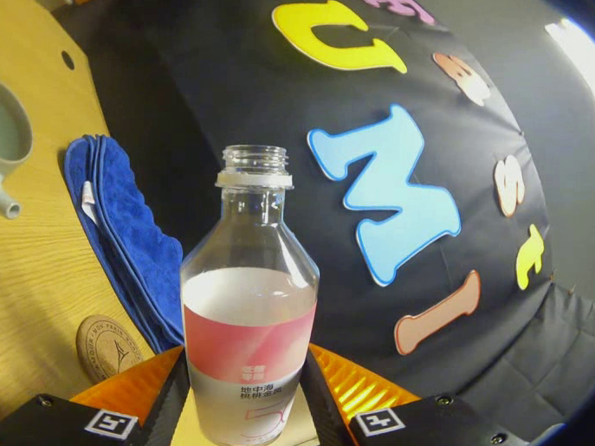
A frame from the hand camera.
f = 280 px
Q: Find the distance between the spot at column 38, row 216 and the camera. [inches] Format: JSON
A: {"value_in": 6.0}
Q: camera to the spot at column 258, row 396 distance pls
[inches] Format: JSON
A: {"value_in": 3.6}
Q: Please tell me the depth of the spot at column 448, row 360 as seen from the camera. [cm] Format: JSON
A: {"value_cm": 61.4}
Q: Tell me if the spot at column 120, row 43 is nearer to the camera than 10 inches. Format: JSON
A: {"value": false}
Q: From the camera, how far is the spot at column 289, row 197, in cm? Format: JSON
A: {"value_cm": 50.6}
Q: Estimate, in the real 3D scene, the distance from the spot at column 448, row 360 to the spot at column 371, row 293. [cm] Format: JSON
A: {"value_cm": 39.6}
